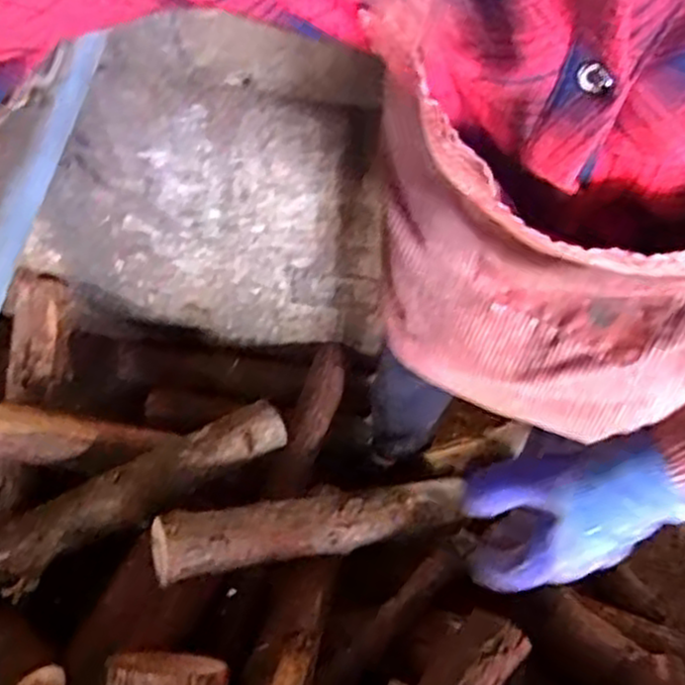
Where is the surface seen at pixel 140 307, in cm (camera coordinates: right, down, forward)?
(-35.2, -6.1, 133.3)

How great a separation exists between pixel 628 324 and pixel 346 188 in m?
0.399

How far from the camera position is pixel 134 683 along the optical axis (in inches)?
35.76

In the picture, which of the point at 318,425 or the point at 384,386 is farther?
the point at 318,425

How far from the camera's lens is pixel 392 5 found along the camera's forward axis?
0.930 feet

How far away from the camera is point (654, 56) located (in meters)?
0.233

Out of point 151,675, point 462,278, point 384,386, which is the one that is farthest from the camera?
point 384,386

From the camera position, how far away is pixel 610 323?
0.697 m

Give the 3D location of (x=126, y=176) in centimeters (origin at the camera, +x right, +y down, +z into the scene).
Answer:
(-28.2, -21.6, 100.5)

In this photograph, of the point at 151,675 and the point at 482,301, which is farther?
the point at 151,675

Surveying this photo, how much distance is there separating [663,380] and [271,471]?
0.659 m

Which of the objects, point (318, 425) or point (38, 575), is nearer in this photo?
point (38, 575)

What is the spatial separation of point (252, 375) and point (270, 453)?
0.226m

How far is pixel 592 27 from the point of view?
221mm

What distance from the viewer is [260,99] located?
2.767ft

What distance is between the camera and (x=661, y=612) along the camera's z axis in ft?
4.378

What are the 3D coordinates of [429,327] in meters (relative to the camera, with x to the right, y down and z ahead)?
(0.090, -0.016, 0.805)

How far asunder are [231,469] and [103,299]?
15.30 inches

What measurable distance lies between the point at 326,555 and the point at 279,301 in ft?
1.327

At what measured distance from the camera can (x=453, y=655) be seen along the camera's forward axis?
106.6 cm

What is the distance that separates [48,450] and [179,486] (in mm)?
205

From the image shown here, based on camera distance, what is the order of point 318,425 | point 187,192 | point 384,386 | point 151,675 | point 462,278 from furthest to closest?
point 318,425
point 384,386
point 187,192
point 151,675
point 462,278

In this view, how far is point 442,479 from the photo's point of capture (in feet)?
4.083
